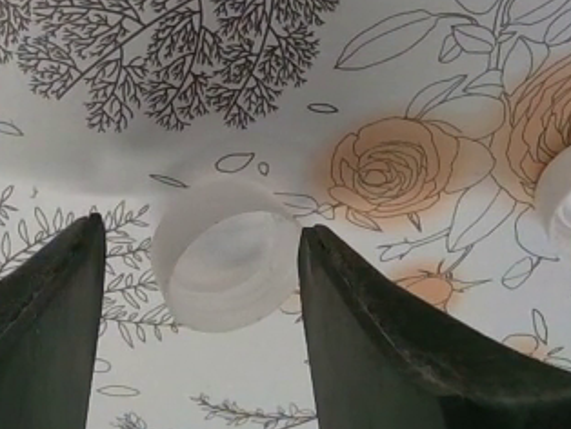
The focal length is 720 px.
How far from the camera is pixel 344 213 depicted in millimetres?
164

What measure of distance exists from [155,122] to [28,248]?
0.155 ft

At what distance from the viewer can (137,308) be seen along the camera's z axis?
179 millimetres

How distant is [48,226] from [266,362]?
6.9 centimetres

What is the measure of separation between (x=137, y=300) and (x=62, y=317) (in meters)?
0.07

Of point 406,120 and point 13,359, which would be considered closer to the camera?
point 13,359

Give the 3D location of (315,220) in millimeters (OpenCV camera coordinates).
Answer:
(6, 1, 165)

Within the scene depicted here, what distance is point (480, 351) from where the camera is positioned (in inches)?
3.36

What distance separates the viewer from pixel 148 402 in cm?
20.1

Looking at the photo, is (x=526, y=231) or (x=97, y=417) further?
(x=97, y=417)

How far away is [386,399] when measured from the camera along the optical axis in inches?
3.13

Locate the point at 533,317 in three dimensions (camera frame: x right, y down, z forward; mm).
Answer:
(61, 25, 187)

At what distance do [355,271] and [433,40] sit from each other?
52mm

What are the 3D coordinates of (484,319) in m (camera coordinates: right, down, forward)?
(0.049, 0.026, 0.187)

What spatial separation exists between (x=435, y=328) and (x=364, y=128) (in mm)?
65

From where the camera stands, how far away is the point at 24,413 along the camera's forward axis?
85mm

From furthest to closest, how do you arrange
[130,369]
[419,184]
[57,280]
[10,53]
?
[130,369] > [419,184] > [10,53] > [57,280]

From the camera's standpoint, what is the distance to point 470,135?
15.3cm

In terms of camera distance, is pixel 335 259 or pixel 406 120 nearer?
pixel 335 259

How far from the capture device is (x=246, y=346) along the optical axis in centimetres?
18.9

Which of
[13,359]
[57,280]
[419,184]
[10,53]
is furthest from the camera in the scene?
[419,184]

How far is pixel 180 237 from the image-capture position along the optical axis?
0.511 feet
